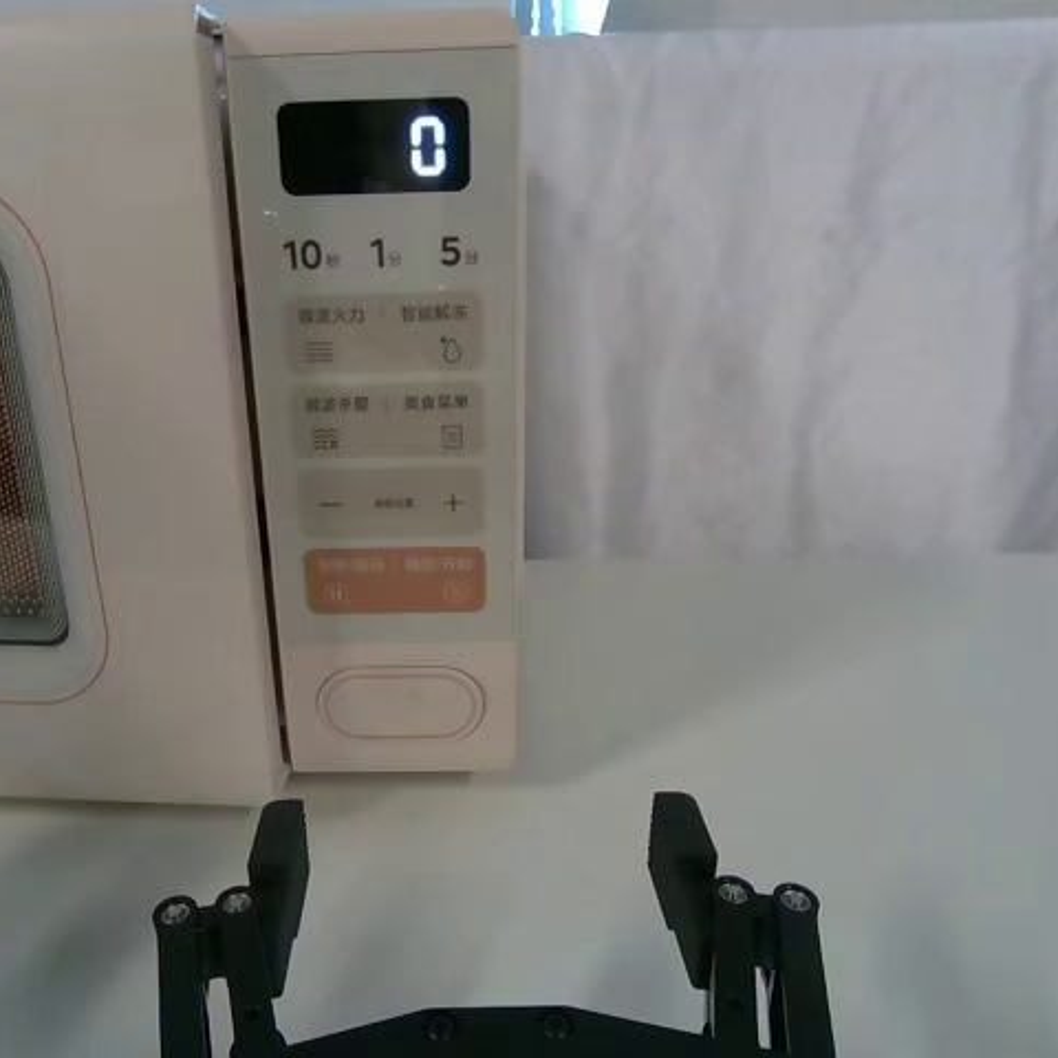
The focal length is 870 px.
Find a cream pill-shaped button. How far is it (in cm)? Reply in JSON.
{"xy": [402, 708], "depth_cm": 29.7}
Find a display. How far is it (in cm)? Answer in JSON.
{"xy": [373, 148], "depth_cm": 23.6}
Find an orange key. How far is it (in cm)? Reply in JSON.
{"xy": [397, 578], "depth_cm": 28.0}
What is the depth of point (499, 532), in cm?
27.4
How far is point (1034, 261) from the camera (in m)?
0.53
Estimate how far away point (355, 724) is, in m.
0.30
